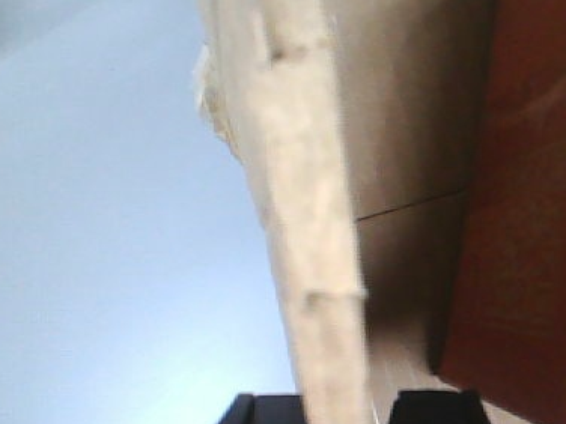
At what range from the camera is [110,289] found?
1.048 meters

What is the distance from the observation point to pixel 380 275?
27.0cm

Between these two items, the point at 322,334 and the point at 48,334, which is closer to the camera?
the point at 322,334

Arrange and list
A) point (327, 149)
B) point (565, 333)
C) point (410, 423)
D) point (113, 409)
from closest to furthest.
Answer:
point (327, 149) → point (410, 423) → point (565, 333) → point (113, 409)

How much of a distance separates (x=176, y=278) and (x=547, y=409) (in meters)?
0.875

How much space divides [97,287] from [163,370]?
0.146 metres

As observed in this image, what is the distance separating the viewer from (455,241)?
0.273 metres

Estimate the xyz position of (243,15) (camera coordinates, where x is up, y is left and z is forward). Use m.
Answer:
(0.020, 0.004, 0.077)

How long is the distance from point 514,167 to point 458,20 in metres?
0.066

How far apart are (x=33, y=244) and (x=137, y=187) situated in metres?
0.161

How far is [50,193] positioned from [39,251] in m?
0.082

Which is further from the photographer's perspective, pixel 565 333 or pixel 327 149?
pixel 565 333

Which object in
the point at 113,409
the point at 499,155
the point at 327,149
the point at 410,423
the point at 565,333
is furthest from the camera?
the point at 113,409

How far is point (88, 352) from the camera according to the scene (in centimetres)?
104.5

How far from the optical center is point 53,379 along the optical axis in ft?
3.430

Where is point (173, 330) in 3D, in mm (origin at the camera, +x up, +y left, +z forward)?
(-163, 149, 1040)

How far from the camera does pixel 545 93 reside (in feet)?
0.752

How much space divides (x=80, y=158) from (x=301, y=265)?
103.5 cm

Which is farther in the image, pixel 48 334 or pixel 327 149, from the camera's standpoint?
pixel 48 334

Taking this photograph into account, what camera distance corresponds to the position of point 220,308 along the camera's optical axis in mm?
1042

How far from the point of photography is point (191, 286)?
1.045m

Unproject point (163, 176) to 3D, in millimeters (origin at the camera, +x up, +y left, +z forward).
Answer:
(49, 166, 1059)

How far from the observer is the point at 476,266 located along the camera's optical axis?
0.254 meters
